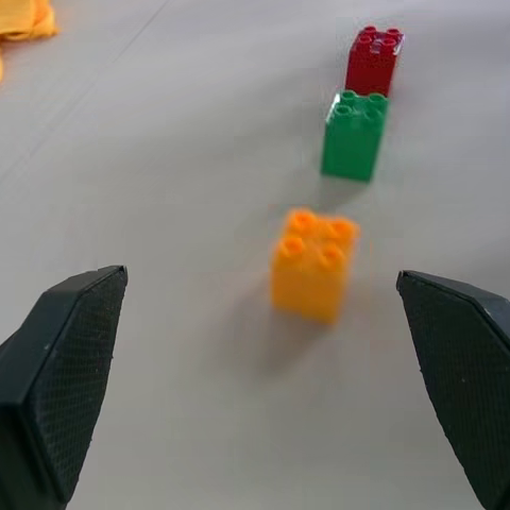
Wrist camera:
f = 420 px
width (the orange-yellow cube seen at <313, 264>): 0.032 m.
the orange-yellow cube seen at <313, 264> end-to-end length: 0.047 m.
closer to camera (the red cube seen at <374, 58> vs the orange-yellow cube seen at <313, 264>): The orange-yellow cube.
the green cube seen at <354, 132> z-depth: 0.222 m.
